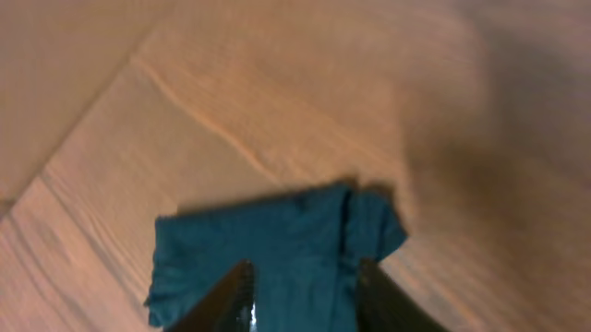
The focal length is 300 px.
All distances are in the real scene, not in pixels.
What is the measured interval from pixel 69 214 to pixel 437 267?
1.356ft

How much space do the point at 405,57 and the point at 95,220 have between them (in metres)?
0.390

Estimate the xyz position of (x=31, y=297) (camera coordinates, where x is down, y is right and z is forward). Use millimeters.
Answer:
(154, -313, 350)

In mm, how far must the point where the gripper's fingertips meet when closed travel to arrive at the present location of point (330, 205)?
151

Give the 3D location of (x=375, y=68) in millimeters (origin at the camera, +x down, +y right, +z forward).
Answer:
(-98, 78, 299)

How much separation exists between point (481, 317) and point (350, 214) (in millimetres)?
124

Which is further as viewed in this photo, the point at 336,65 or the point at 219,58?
the point at 219,58

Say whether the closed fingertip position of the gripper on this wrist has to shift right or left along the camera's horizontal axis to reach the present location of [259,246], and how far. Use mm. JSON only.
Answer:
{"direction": "left", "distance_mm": 31}

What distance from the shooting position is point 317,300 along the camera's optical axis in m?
0.229

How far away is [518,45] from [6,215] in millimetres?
625

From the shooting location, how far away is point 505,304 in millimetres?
222

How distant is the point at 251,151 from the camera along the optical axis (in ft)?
1.032

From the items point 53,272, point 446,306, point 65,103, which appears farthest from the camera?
point 65,103

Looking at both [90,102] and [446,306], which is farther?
[90,102]

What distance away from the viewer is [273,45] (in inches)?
13.46

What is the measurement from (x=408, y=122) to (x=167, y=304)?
0.270m

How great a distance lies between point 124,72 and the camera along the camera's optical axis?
0.401 m

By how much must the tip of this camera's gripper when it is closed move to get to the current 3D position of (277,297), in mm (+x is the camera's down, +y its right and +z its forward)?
(69, -15, 138)

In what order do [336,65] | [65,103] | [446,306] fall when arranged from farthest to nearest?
1. [65,103]
2. [336,65]
3. [446,306]

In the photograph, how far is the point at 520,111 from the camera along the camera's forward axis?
25.2cm

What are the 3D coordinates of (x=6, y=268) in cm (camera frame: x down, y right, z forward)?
(12.8, -36.4, 37.2)

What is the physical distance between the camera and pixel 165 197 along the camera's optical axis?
1.086 ft

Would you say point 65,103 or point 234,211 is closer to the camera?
point 234,211

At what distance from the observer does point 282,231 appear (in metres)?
0.249

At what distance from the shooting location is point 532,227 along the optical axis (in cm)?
22.9

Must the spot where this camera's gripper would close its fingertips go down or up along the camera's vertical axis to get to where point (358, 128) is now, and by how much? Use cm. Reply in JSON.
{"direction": "up", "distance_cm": 7.0}

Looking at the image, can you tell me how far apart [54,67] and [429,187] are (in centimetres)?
43.5
